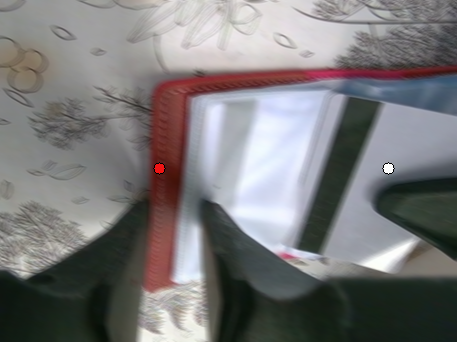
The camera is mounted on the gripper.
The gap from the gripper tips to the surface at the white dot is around 9 centimetres.
